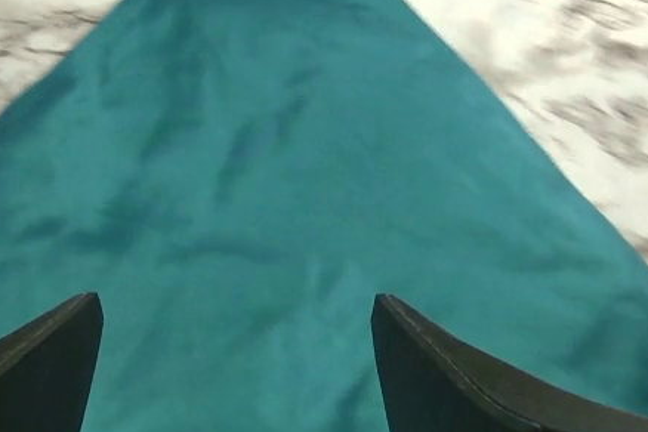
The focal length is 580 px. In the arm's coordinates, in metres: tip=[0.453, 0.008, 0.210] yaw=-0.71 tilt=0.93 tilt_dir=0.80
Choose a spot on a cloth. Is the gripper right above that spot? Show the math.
Cloth: at (261, 153)
Spot straight below the gripper: (225, 284)
Offset right in the image ≈ 0.021 m
Offset up in the image ≈ 0.077 m
Image right, in the arm's axes = (cos(yaw), sin(yaw)) = (cos(-0.71), sin(-0.71)) = (0.758, -0.652)
Image up, in the arm's axes = (-sin(yaw), cos(yaw)) = (0.652, 0.758)
Move = offset right · image right + offset up · image up = 0.021 · (0.758, -0.652) + 0.077 · (0.652, 0.758) = (0.066, 0.045) m
New position = tip + move = (0.453, 0.008) + (0.066, 0.045) = (0.519, 0.053) m
Length of the move = √(0.066² + 0.045²) = 0.080 m
Lined up (within 0.02 m)? 0.080 ≥ 0.02, so no
